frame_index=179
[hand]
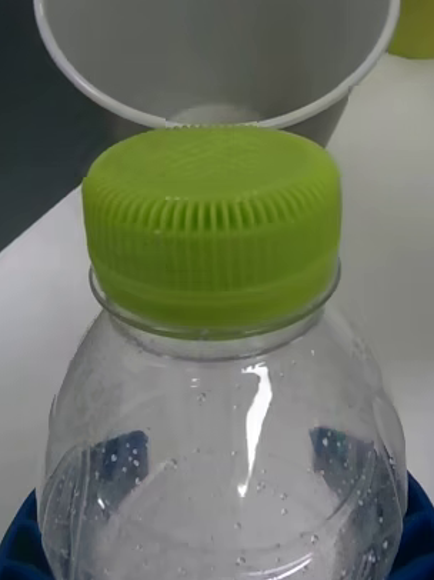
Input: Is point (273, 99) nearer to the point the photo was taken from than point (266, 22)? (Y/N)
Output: N.
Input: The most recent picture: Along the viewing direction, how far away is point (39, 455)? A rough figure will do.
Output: Roughly 46cm.
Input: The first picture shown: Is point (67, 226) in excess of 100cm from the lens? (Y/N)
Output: N.
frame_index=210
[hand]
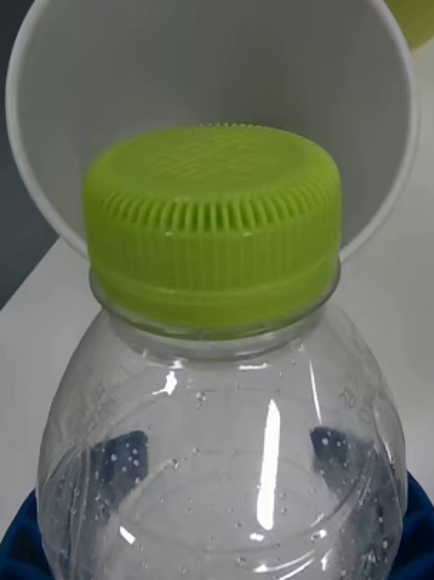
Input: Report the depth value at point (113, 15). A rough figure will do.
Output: Roughly 33cm.
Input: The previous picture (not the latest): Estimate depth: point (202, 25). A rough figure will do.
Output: Roughly 46cm.
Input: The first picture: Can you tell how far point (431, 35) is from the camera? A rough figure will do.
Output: Roughly 53cm.
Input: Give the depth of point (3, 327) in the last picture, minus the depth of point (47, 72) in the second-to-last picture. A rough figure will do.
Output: -96cm.
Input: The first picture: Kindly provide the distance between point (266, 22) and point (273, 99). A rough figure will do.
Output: Roughly 9cm.
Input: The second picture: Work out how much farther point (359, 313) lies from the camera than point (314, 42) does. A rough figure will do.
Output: Roughly 16cm.
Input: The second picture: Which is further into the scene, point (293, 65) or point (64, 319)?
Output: Point (64, 319).
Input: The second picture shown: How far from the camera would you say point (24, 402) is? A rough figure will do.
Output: Roughly 48cm.
